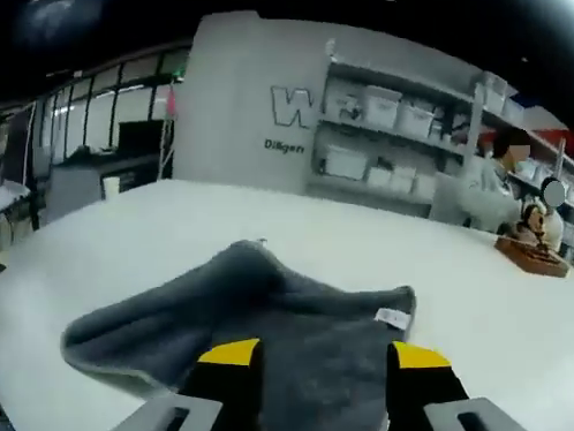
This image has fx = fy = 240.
Figure out whether the small white label seen at column 393, row 317 or the spot at pixel column 401, row 138 is nearer the camera.
the small white label seen at column 393, row 317
how far between the towel seen at column 282, row 315 and the spot at pixel column 277, row 148
No need to be exact.
approx. 100 in
Between the spot at pixel column 196, row 311 and the towel seen at column 282, row 315, which is nearer the lens?
the spot at pixel column 196, row 311
Is distance camera to the spot at pixel column 277, row 148 smaller than 60 in? True or false?
false
Determine whether the spot at pixel column 166, row 228 or the spot at pixel column 360, row 112 is closer to the camera.
the spot at pixel column 166, row 228
